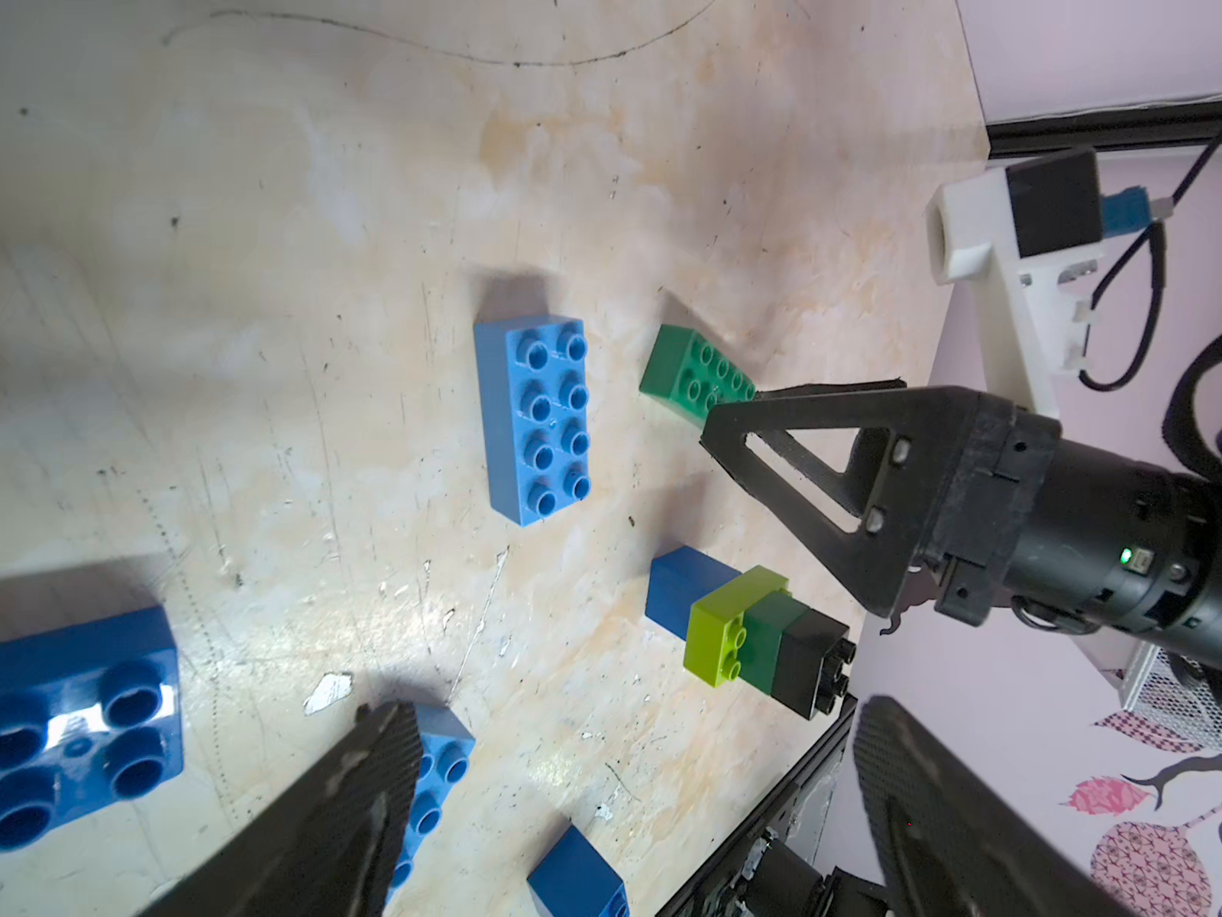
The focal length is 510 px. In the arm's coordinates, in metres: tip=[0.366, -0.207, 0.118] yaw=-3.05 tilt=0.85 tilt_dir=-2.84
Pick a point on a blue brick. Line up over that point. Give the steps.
Blue brick: at (57, 717)
Going straight down, the gripper lands at: (387, 542)
Offset right in the picture ≈ -0.071 m
Offset up in the picture ≈ 0.002 m
Picture right, in the arm's axes = (cos(yaw), sin(yaw)) = (cos(-3.05), sin(-3.05)) = (-0.996, -0.091)
Picture up, in the arm's axes = (-sin(yaw), cos(yaw)) = (0.091, -0.996)
Move = offset right × picture right + offset up × picture up = -0.071 × (-0.996, -0.091) + 0.002 × (0.091, -0.996) = (0.071, 0.004) m
Goal = tip + move = (0.366, -0.207) + (0.071, 0.004) = (0.437, -0.203) m
Distance to move = √(0.071² + 0.004²) = 0.071 m
Already lined up (within 0.02 m)? 0.071 ≥ 0.02, so no
